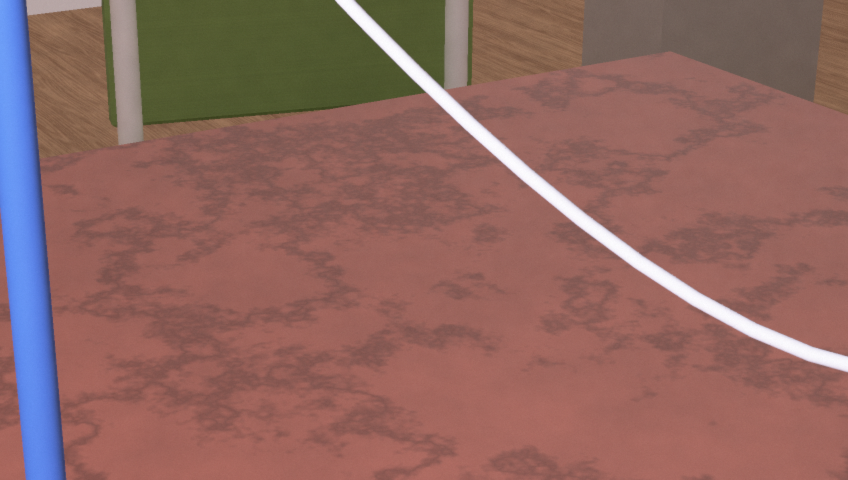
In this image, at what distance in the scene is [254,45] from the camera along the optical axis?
1.826 m

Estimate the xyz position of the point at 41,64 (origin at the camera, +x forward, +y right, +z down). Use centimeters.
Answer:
(410.4, -95.8, -43.9)

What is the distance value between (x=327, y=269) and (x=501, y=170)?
0.195 metres

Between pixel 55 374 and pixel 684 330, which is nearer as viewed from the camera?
pixel 55 374

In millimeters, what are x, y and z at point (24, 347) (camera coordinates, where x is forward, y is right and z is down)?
(499, -122, 33)

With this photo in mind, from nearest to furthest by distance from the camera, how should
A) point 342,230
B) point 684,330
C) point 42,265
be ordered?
1. point 42,265
2. point 684,330
3. point 342,230

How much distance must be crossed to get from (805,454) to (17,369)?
1.193 feet

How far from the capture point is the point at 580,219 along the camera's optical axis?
40.0 centimetres

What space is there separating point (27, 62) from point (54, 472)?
13.3cm

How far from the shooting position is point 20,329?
497mm

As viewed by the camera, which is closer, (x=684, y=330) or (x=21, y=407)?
(x=21, y=407)

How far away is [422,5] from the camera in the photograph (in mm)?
1869

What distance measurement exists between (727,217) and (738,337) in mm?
170

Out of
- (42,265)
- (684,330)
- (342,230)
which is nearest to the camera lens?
(42,265)

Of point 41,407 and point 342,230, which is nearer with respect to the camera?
point 41,407

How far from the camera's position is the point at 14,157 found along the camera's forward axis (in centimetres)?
47.6

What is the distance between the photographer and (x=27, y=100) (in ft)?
1.550

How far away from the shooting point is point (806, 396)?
0.766m

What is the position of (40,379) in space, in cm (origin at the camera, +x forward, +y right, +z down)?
(50.3, -11.8, 4.3)

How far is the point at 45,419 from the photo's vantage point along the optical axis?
50.8 cm

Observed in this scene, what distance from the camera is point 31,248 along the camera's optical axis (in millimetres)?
487

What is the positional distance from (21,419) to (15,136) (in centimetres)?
9.4

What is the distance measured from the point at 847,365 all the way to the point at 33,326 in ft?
0.806
